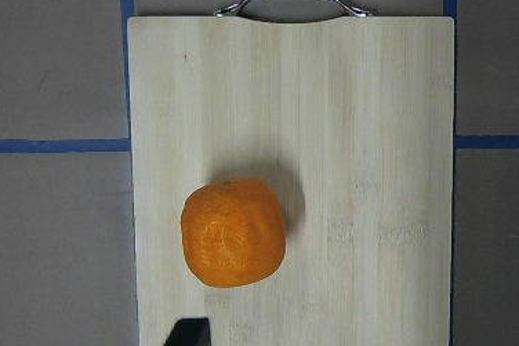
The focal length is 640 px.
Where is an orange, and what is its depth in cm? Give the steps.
Location: (232, 219)
Opposite edges: (226, 181), (240, 284)
Size in the image = √((240 - 226)² + (284 - 181)²) = 104 px
Real size ≈ 6.9 cm
Depth = focal length · real size / size in the image = 640 · 6.9 / 104 = 42.5 cm
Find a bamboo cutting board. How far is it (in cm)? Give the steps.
Location: (327, 109)
Opposite edges: (135, 225), (450, 225)
Size in the image = 450 - 135 = 315 px
Real size ≈ 24.1 cm
Depth = focal length · real size / size in the image = 640 · 24.1 / 315 = 49.0 cm
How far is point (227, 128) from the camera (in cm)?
48.1
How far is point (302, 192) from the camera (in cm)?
48.5
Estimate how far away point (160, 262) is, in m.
0.50
